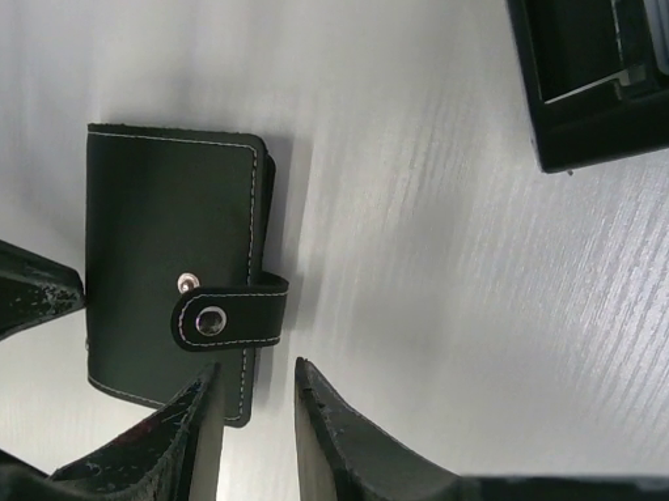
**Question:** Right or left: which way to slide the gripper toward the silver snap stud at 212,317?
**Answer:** The silver snap stud at 212,317 is positioned to the gripper's left.

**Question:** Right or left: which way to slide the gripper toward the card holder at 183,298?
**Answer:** The card holder at 183,298 is positioned to the gripper's left.

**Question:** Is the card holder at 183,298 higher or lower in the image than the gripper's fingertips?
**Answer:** The card holder at 183,298 is higher in the image.

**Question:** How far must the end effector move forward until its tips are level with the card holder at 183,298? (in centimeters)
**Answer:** For the fingertips to be even with the card holder at 183,298, the arm must advance 1.9 cm.

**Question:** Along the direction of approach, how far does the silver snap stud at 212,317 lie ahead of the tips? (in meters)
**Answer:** The silver snap stud at 212,317 lies ahead of the gripper tips, along the gripper axis, by 0.018 m.

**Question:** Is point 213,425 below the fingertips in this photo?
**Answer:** Yes.

